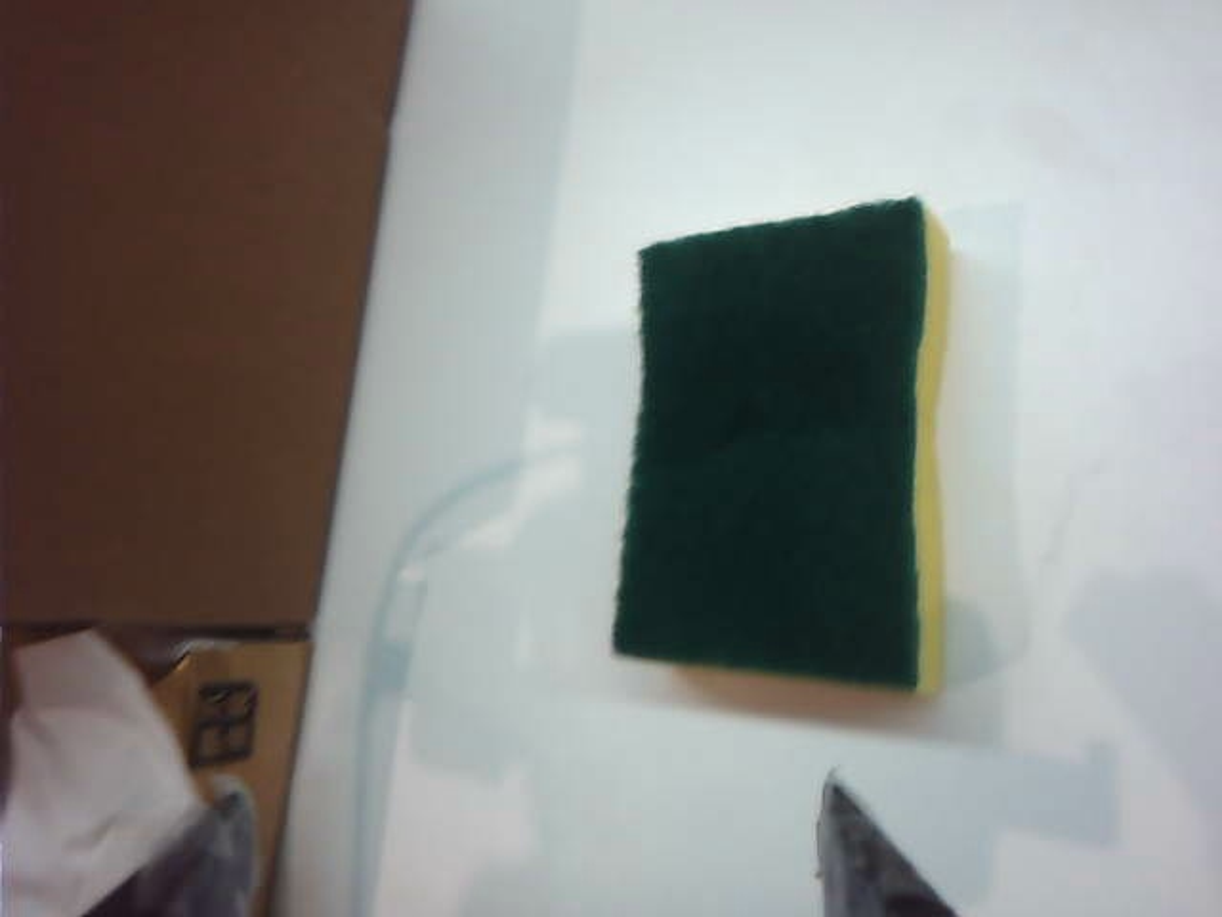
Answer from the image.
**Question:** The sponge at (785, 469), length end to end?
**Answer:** 10.2 centimetres

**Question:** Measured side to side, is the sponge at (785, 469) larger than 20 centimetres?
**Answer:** No

